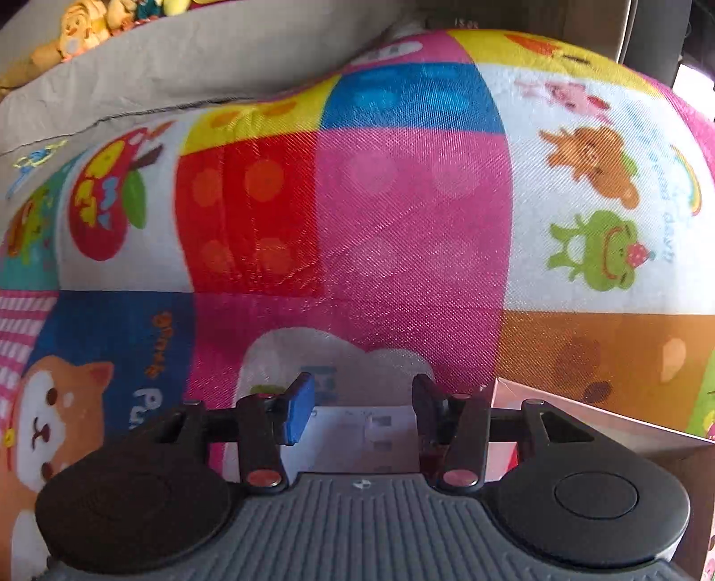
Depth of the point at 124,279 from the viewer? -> 8.8 inches
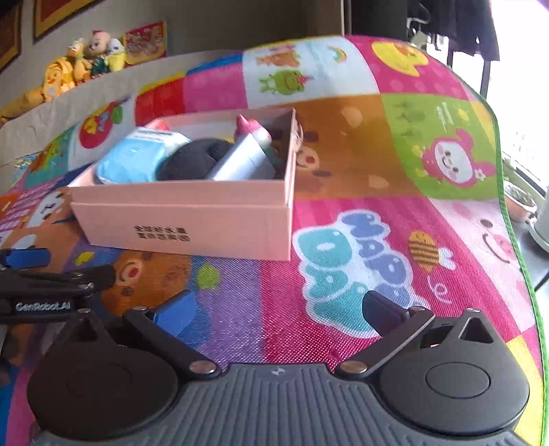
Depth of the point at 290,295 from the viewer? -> 6.8 inches
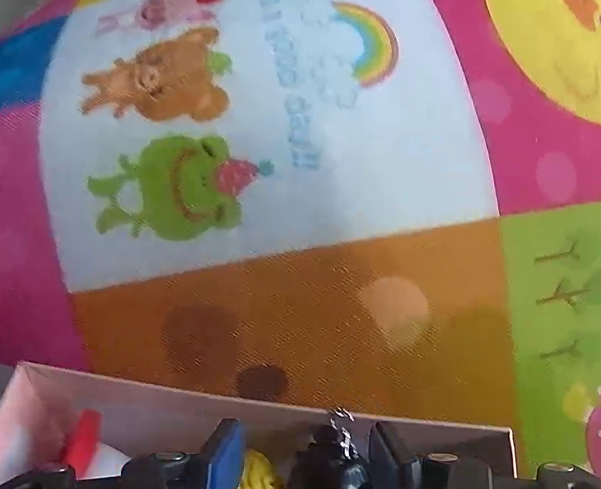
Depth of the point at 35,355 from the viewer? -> 9.3 inches
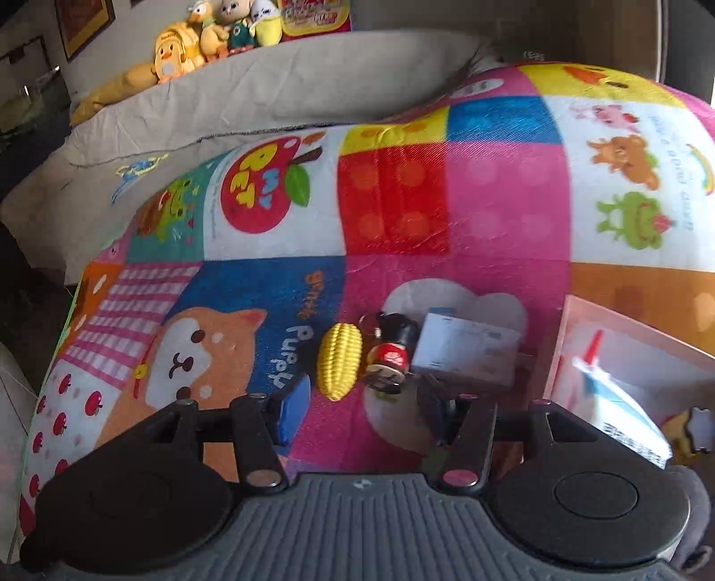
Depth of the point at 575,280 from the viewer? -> 8.9 inches
